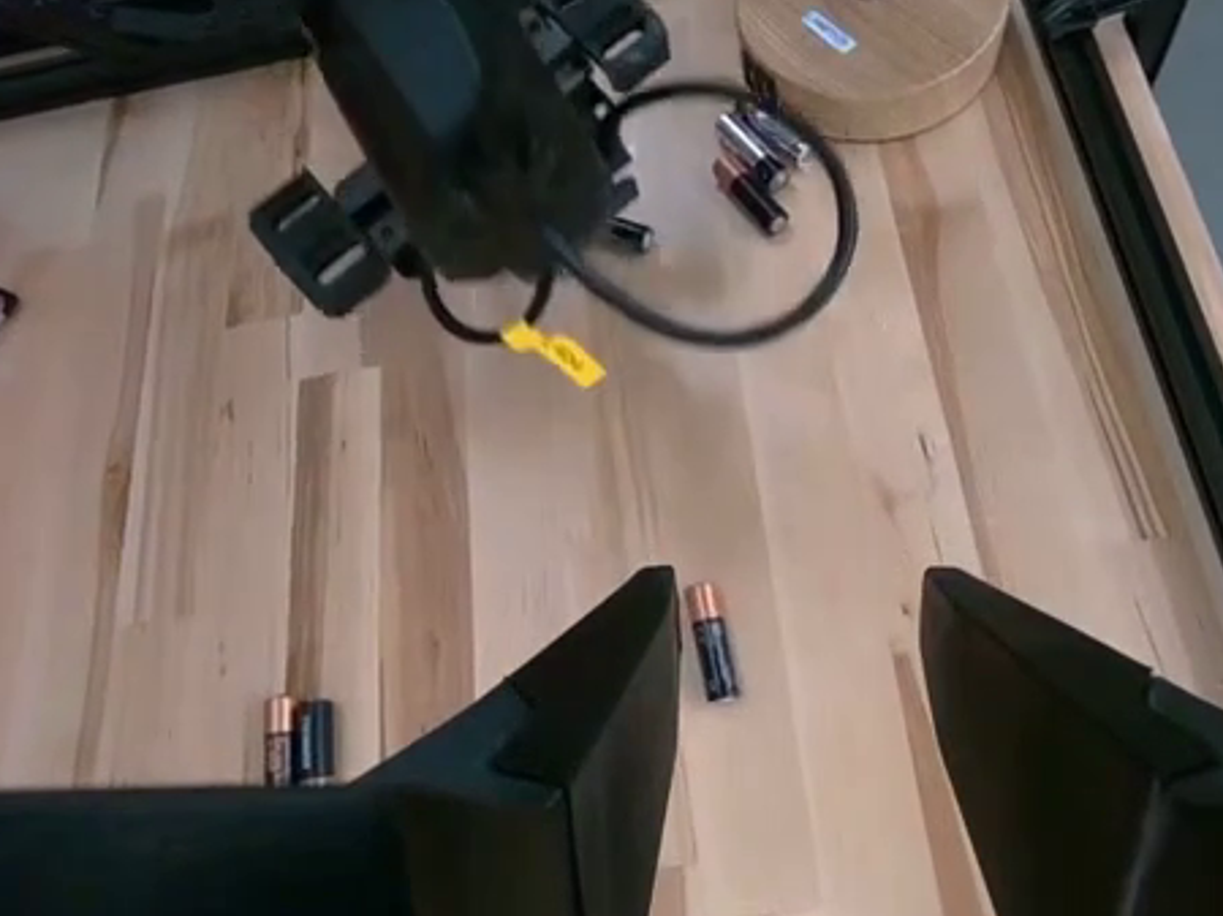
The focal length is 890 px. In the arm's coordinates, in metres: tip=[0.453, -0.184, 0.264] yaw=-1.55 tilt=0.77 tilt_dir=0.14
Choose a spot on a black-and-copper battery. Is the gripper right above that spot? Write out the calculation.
Black-and-copper battery: at (710, 631)
Spot straight below the gripper: (838, 761)
Gap right in the picture ~ -0.052 m
Gap up in the picture ~ 0.052 m
Picture right, in the arm's axes = (cos(yaw), sin(yaw)) = (cos(-1.55), sin(-1.55)) = (0.021, -1.000)
Picture up, in the arm's axes = (-sin(yaw), cos(yaw)) = (1.000, 0.021)
Move = gap right * picture right + gap up * picture up = -0.052 * (0.021, -1.000) + 0.052 * (1.000, 0.021) = (0.051, 0.053) m
New position = tip + move = (0.453, -0.184) + (0.051, 0.053) = (0.504, -0.131) m
Length of the move = sqrt(0.051**2 + 0.053**2) = 0.074 m
Lined up (within 0.02 m)? 0.074 >= 0.02, so no
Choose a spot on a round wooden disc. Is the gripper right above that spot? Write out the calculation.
Round wooden disc: at (873, 66)
Spot straight below the gripper: (838, 761)
Gap right in the picture ~ 0.032 m
Gap up in the picture ~ 0.320 m
Picture right, in the arm's axes = (cos(yaw), sin(yaw)) = (cos(-1.55), sin(-1.55)) = (0.021, -1.000)
Picture up, in the arm's axes = (-sin(yaw), cos(yaw)) = (1.000, 0.021)
Move = gap right * picture right + gap up * picture up = 0.032 * (0.021, -1.000) + 0.320 * (1.000, 0.021) = (0.321, -0.025) m
New position = tip + move = (0.453, -0.184) + (0.321, -0.025) = (0.774, -0.209) m
Length of the move = sqrt(0.321**2 + (-0.025)**2) = 0.322 m
Lined up (within 0.02 m)? 0.322 >= 0.02, so no
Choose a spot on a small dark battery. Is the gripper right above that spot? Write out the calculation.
Small dark battery: at (319, 759)
Spot straight below the gripper: (838, 761)
Gap right in the picture ~ -0.219 m
Gap up in the picture ~ 0.002 m
Picture right, in the arm's axes = (cos(yaw), sin(yaw)) = (cos(-1.55), sin(-1.55)) = (0.021, -1.000)
Picture up, in the arm's axes = (-sin(yaw), cos(yaw)) = (1.000, 0.021)
Move = gap right * picture right + gap up * picture up = -0.219 * (0.021, -1.000) + 0.002 * (1.000, 0.021) = (-0.003, 0.219) m
New position = tip + move = (0.453, -0.184) + (-0.003, 0.219) = (0.450, 0.035) m
Length of the move = sqrt((-0.003)**2 + 0.219**2) = 0.219 m
Lined up (within 0.02 m)? 0.219 >= 0.02, so no
